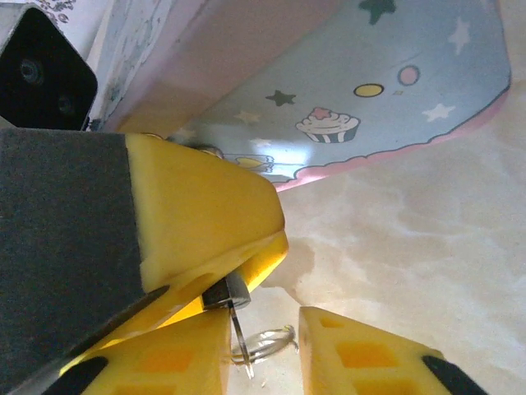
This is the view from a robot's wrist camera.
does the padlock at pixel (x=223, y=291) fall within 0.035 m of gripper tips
Yep
